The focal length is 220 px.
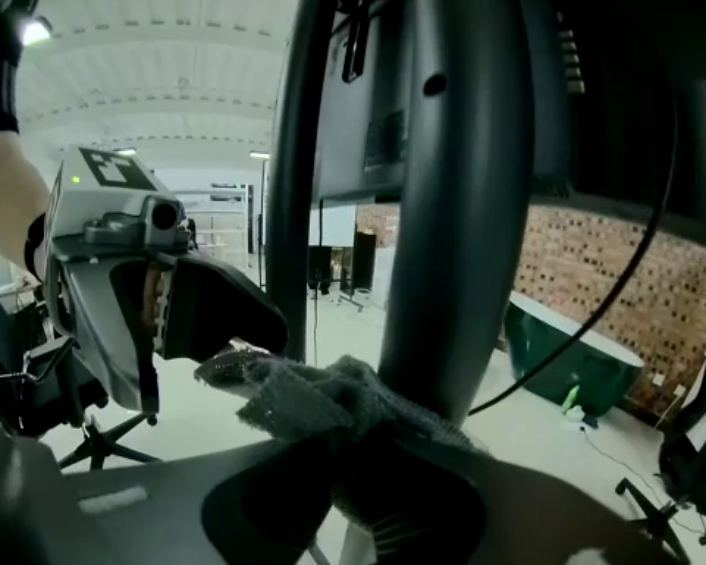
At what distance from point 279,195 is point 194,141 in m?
5.263

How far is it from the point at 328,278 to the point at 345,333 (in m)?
1.443

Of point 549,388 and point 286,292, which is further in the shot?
point 549,388

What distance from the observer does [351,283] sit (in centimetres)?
351.7

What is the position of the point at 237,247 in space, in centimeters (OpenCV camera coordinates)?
(-248.3, -80.8, 448.7)

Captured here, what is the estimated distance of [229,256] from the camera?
4.439m

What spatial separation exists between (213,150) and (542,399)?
6.199 metres

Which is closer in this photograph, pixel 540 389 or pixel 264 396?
pixel 264 396

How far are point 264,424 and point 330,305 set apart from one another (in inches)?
121.10

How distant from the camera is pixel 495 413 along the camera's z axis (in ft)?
3.848

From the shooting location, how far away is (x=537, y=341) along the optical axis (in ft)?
4.486

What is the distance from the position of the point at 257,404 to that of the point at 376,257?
3384mm

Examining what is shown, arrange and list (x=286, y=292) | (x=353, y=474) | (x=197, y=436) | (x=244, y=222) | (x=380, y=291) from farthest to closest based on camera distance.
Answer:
(x=244, y=222)
(x=380, y=291)
(x=197, y=436)
(x=286, y=292)
(x=353, y=474)

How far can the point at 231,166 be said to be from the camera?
4.269 meters

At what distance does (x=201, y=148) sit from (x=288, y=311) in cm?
534.7

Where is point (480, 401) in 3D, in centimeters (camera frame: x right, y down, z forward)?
(96.9, 86.3, 137.4)

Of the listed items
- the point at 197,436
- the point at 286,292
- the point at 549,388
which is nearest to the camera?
the point at 286,292

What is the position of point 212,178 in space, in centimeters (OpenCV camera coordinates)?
(-301.6, -234.9, 422.0)

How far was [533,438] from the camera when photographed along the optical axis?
92.4 cm

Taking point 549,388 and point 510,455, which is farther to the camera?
point 549,388

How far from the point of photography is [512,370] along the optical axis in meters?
1.646

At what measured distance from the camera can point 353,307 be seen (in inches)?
121.65

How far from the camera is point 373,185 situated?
0.810 ft
